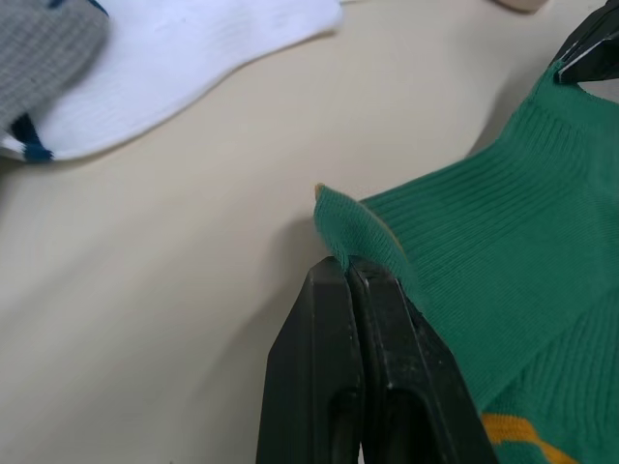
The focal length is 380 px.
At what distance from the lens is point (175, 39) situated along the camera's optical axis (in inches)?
7.24

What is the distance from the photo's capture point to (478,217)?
14.4 cm

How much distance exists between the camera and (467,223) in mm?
141

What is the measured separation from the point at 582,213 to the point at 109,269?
0.185 meters

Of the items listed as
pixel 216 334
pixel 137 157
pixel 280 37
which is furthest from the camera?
pixel 280 37

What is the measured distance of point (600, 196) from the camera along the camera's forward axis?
0.166 meters

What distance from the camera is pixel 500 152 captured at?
0.166 metres

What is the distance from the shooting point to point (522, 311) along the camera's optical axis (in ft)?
0.418

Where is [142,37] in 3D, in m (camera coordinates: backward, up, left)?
(-0.179, 0.092, 0.079)

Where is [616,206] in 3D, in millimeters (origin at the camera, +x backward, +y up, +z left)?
(-167, 11, -137)

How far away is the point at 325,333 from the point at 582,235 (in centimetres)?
14.2

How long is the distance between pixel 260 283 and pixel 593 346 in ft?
0.379

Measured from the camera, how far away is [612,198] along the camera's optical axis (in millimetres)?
168

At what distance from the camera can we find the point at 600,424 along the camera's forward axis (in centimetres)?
11.6

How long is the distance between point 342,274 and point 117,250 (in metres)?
0.087

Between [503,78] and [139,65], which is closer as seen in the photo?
[139,65]

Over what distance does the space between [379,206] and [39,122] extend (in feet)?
0.411

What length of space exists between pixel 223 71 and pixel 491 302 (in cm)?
15.6

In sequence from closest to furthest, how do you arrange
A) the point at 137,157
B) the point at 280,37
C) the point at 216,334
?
the point at 216,334
the point at 137,157
the point at 280,37

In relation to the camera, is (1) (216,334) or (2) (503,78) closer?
(1) (216,334)

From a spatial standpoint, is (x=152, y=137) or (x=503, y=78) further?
(x=503, y=78)

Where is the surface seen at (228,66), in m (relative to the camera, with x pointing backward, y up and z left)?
(-0.187, 0.081, 0.040)

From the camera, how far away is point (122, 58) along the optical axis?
0.168 meters
